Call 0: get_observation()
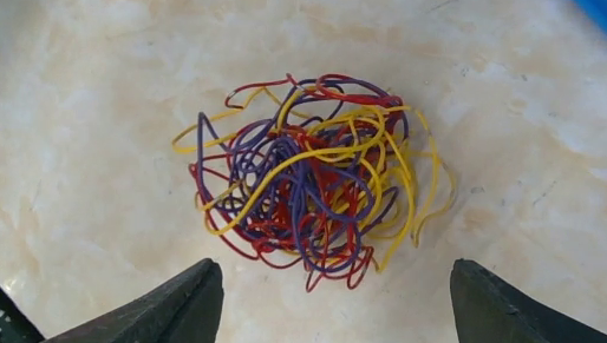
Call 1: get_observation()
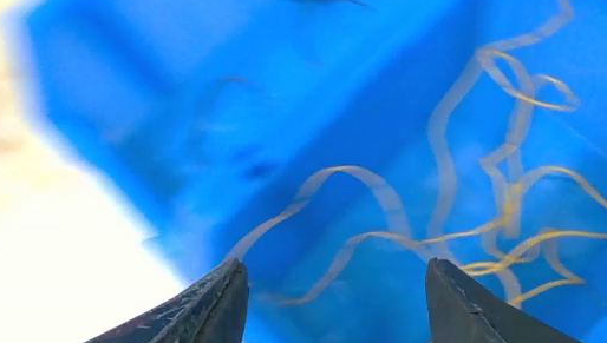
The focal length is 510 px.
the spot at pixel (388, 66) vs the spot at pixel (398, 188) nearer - the spot at pixel (388, 66)
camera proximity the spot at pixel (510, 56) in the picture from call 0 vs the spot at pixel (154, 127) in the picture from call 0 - the spot at pixel (510, 56) in the picture from call 0
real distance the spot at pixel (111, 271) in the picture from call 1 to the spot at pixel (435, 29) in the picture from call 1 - 26 cm
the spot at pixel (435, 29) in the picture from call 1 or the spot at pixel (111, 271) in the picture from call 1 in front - the spot at pixel (435, 29) in the picture from call 1
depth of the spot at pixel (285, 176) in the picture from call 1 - 23 cm
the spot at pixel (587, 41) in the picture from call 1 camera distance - 25 cm
